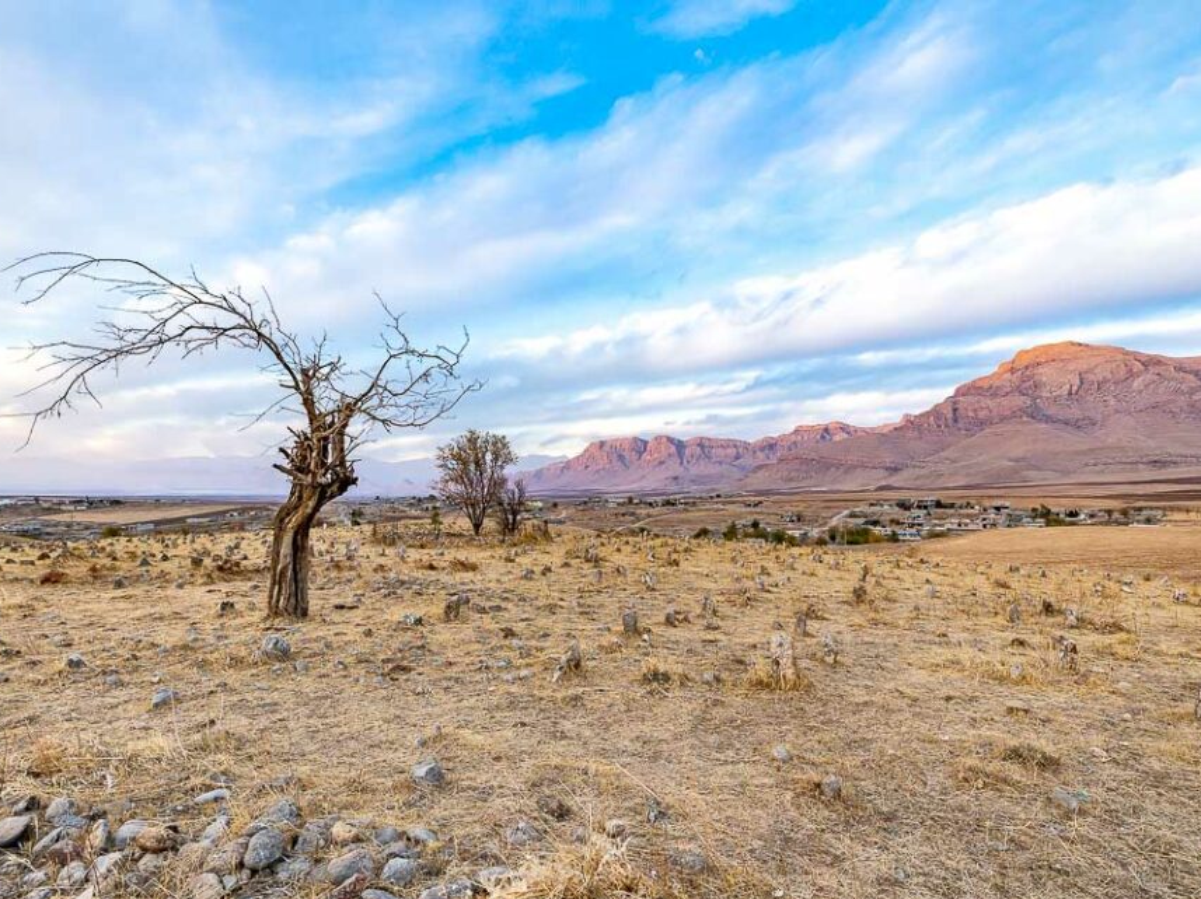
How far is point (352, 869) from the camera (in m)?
2.896
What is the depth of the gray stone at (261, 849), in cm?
301.6
